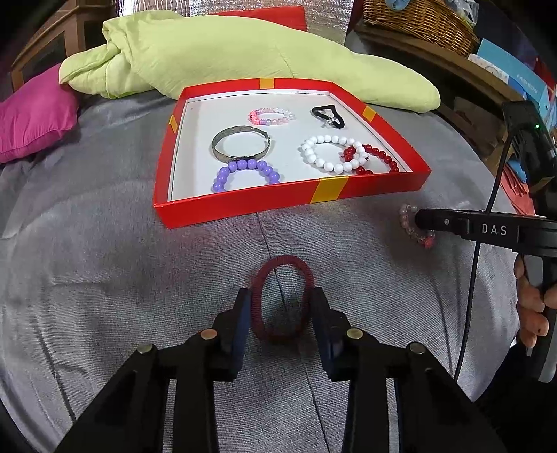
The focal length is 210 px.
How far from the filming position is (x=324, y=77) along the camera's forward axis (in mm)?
306

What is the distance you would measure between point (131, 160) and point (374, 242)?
0.273 meters

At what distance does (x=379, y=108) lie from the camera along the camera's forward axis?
34.9 cm

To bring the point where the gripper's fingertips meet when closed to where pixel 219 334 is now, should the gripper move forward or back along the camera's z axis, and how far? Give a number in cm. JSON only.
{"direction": "back", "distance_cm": 5.2}

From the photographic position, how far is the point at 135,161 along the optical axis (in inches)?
7.78

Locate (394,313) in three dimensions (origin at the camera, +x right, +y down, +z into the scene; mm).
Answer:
(82, 52, 128)

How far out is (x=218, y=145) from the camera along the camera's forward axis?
0.211 metres

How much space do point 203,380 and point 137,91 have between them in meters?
0.446

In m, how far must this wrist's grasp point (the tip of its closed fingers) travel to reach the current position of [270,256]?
0.028

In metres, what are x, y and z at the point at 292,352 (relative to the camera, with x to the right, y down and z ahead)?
(0.009, 0.067, 0.114)

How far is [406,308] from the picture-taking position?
0.426 feet

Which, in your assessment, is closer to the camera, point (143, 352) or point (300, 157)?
point (143, 352)

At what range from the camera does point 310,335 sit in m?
0.119

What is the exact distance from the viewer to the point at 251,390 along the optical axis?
99 mm

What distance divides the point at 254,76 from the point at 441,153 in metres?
0.359

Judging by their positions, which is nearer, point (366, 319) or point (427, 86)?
point (366, 319)

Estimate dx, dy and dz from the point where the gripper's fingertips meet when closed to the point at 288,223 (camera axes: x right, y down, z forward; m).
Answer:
(0.008, -0.047, 0.032)

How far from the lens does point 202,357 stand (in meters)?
0.065

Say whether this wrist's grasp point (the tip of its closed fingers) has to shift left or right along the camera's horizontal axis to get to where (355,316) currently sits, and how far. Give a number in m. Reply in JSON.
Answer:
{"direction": "right", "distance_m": 0.051}

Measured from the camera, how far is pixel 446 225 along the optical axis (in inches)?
5.49

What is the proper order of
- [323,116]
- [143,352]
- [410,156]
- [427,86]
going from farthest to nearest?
[427,86]
[323,116]
[410,156]
[143,352]

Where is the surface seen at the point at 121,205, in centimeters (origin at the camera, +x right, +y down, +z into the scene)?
(-14.9, -3.2, 16.1)

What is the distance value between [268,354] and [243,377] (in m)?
0.021

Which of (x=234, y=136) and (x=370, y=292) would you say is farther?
(x=234, y=136)

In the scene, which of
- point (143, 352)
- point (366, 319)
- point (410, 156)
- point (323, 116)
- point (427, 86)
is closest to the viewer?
point (143, 352)

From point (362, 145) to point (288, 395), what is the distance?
244 mm

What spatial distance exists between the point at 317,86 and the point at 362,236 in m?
0.315
